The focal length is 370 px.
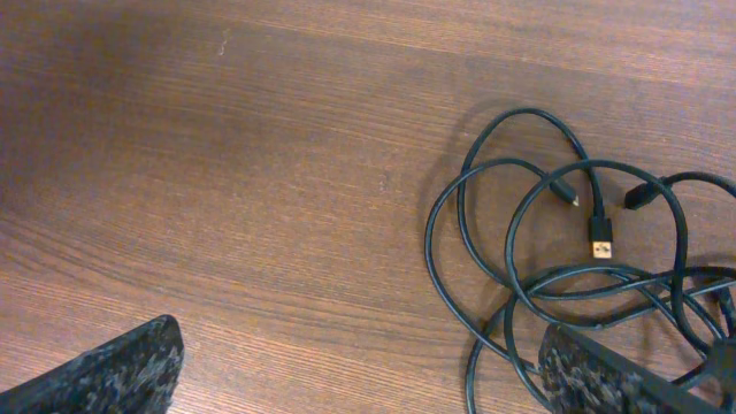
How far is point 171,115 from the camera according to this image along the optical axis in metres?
0.348

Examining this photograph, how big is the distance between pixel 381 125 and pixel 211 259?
0.182 metres

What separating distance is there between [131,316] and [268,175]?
15.5cm

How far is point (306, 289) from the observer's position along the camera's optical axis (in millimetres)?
291

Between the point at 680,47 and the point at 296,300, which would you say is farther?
the point at 680,47

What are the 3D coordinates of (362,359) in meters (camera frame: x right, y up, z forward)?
(-0.004, -0.111, 0.273)

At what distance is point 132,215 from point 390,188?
223 mm

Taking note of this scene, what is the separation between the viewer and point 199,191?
0.322 meters

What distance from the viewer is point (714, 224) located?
287 millimetres

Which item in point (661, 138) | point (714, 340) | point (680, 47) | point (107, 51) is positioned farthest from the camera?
point (107, 51)

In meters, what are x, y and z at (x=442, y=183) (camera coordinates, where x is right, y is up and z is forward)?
(0.061, 0.020, 0.311)

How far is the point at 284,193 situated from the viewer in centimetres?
31.7

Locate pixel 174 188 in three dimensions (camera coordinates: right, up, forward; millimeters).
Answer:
(-170, 17, 325)

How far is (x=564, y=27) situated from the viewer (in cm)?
35.3

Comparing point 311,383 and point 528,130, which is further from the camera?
point 528,130

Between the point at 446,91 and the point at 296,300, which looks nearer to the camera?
the point at 296,300

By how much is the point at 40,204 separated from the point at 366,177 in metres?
0.290

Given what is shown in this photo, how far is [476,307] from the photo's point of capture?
0.279 m

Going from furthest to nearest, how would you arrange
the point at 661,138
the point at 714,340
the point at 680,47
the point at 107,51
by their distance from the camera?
the point at 107,51 → the point at 680,47 → the point at 661,138 → the point at 714,340

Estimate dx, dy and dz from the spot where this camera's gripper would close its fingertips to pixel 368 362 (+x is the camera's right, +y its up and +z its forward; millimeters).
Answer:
(1, -79, 177)

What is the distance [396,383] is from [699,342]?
21.0 centimetres

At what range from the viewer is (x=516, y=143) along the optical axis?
318 mm

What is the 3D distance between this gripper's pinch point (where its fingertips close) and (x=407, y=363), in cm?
19.4

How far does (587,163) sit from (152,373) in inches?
12.42

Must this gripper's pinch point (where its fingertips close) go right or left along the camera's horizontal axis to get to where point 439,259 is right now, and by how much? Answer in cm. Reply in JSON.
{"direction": "right", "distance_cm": 5.6}

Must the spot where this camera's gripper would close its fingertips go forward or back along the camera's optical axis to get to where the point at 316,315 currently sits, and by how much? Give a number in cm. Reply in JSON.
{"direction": "forward", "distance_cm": 18.9}

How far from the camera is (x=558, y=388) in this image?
8.9 cm
